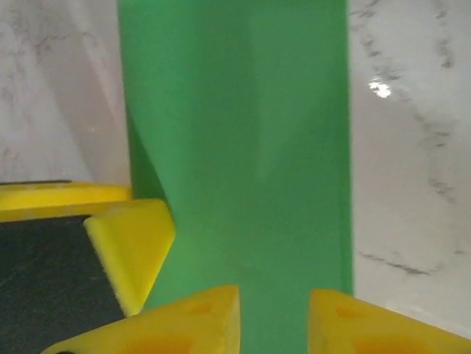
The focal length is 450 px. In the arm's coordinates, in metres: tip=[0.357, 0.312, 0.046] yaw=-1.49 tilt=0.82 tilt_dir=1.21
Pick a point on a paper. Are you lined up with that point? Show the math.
Paper: at (233, 32)
Spot straight below the gripper: (359, 266)
Gap right in the picture ≈ -0.046 m
Gap up in the picture ≈ 0.064 m
Picture right, in the arm's axes = (cos(yaw), sin(yaw)) = (cos(-1.49), sin(-1.49)) = (0.081, -0.997)
Picture up, in the arm's axes = (-sin(yaw), cos(yaw)) = (0.997, 0.081)
Move = gap right * picture right + gap up * picture up = -0.046 * (0.081, -0.997) + 0.064 * (0.997, 0.081) = (0.060, 0.051) m
New position = tip + move = (0.357, 0.312) + (0.060, 0.051) = (0.417, 0.363) m
Length of the move = sqrt(0.060^2 + 0.051^2) = 0.079 m
Lined up (within 0.02 m)? 0.079 >= 0.02, so no
